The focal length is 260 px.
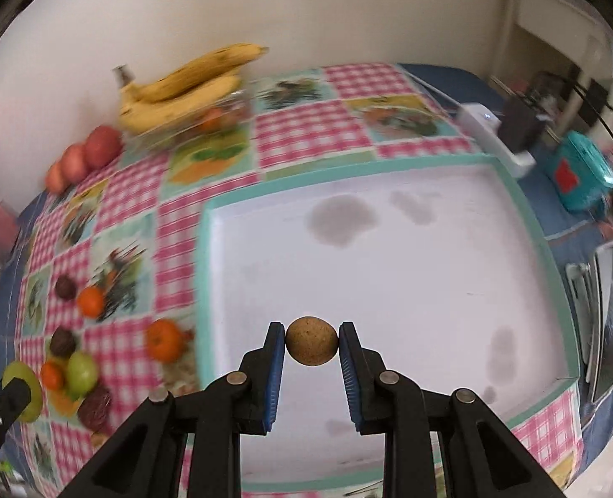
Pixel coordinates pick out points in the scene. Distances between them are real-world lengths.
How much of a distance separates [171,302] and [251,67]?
39.5 cm

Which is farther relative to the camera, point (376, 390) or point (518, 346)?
point (518, 346)

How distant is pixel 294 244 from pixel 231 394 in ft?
0.516

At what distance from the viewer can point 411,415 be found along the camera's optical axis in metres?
0.056

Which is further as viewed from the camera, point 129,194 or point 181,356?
point 129,194

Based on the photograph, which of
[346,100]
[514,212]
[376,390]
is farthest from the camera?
[346,100]

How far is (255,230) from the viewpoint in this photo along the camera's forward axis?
22.7 centimetres

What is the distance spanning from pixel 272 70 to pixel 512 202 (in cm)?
41.5

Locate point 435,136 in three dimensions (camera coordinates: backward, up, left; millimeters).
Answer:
(-253, 134, -149)

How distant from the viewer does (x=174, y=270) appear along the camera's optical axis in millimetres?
225

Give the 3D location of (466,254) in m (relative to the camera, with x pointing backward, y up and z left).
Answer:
(-0.192, -0.003, -0.138)

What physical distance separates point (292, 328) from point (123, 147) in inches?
18.53

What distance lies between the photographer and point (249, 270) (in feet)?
0.689

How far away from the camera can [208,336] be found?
0.551 feet

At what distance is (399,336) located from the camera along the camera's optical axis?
0.172 metres

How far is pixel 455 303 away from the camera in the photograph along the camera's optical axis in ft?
0.577

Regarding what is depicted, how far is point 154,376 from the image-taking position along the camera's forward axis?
180mm

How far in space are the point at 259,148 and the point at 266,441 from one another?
28.7 centimetres

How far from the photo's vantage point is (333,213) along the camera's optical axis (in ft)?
0.735

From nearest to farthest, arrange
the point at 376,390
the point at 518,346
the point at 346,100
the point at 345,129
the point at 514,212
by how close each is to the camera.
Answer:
1. the point at 376,390
2. the point at 518,346
3. the point at 514,212
4. the point at 345,129
5. the point at 346,100

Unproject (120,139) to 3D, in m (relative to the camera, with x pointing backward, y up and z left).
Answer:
(-0.346, 0.206, 0.337)

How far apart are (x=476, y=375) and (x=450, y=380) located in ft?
0.078

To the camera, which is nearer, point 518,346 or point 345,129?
point 518,346
